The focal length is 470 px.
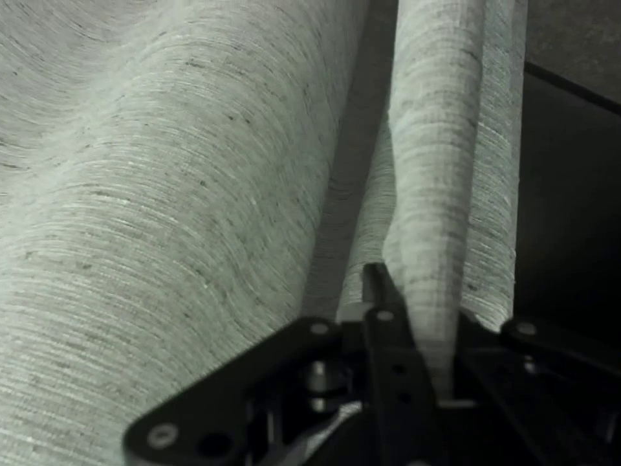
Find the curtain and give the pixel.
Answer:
(154, 194)

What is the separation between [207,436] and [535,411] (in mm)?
59

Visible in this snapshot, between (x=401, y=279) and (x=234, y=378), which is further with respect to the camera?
(x=401, y=279)

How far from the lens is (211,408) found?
9.3cm

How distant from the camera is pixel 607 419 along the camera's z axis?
105 millimetres

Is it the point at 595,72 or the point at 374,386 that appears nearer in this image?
the point at 374,386

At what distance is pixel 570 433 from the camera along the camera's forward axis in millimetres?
78

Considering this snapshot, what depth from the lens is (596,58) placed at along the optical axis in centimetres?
139.6

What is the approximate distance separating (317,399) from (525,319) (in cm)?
5.8

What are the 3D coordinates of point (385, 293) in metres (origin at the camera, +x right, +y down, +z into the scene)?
(0.022, 0.018, 0.144)

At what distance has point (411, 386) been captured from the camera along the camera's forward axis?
0.093m

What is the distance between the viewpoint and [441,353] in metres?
0.120

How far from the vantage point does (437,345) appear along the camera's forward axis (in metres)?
0.121

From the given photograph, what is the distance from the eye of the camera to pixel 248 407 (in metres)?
0.095

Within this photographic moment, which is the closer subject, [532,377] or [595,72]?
[532,377]

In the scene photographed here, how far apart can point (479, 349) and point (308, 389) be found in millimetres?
43

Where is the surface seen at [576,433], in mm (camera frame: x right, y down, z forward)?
(43, 33, 78)
